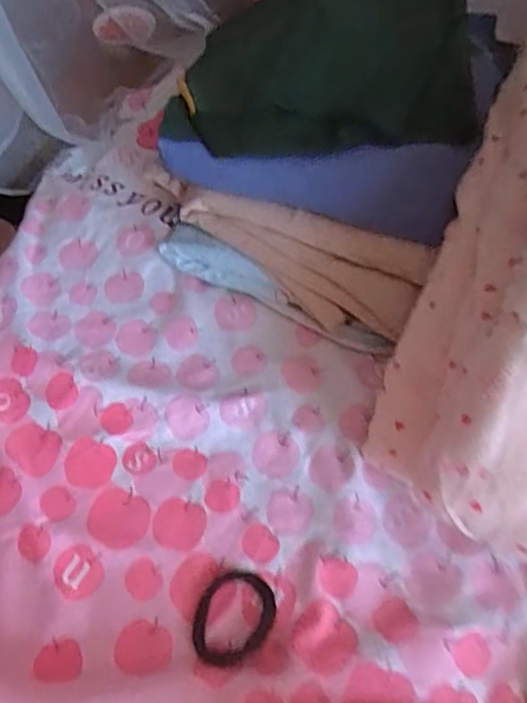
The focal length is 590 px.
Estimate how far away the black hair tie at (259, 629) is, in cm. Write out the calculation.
Opposite edges: (234, 569), (234, 666)
Physical span ≈ 6.9 cm
Apparent span = 666 − 569 = 97 px
Depth = focal length × physical span / apparent span = 590 × 6.9 / 97 = 42.0 cm
